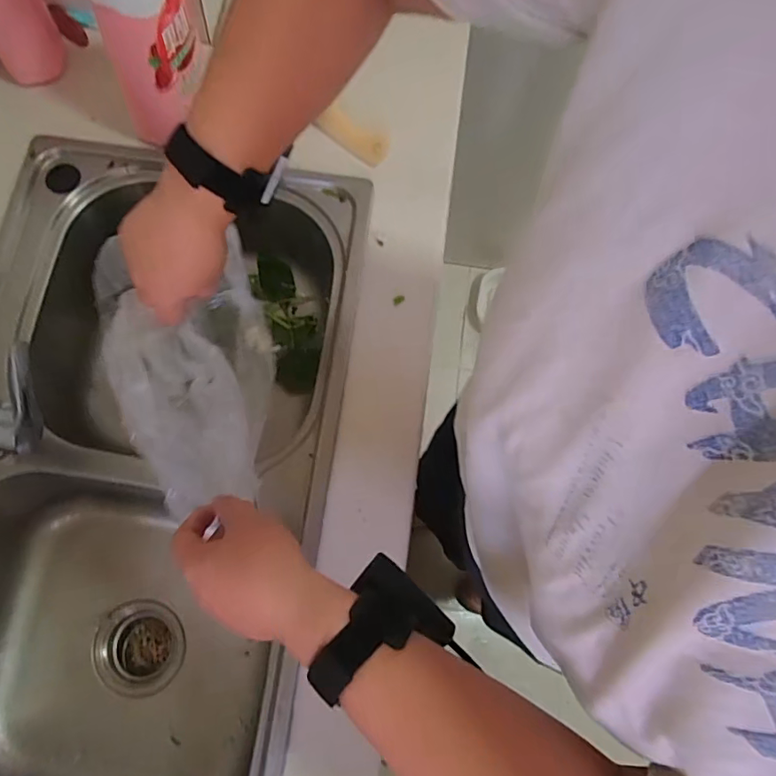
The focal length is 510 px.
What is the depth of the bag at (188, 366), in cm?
44.8
